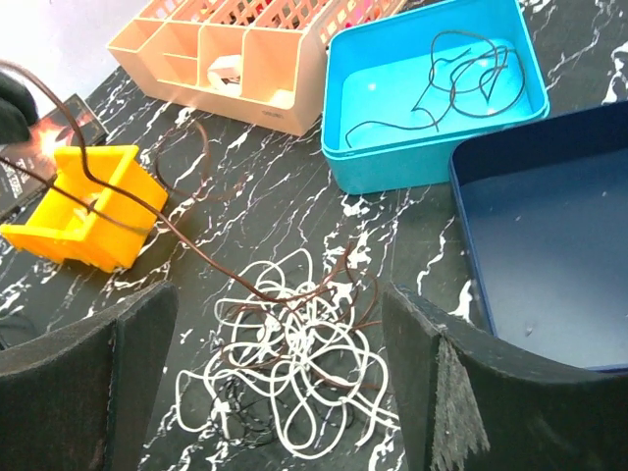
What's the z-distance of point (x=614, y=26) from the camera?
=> 42 cm
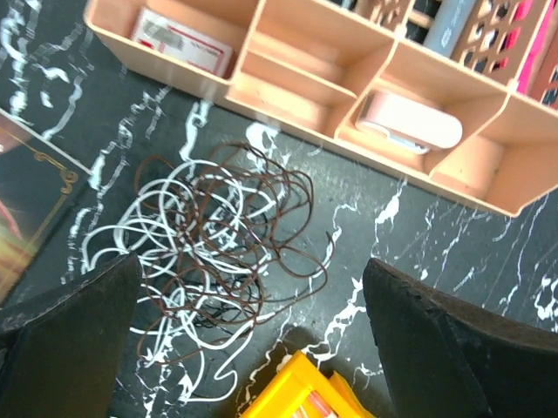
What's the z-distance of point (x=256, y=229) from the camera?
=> 31 cm
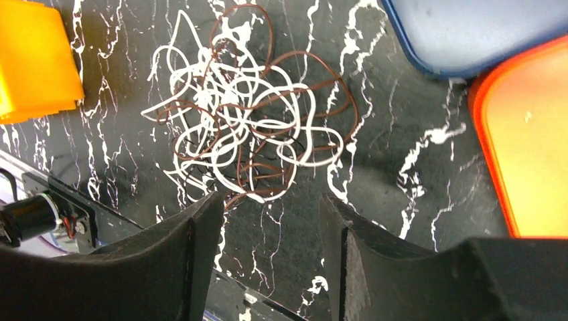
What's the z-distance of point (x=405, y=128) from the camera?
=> 19 cm
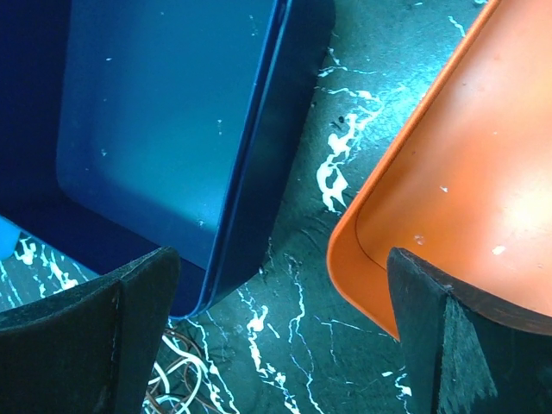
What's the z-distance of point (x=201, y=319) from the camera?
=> 27 cm
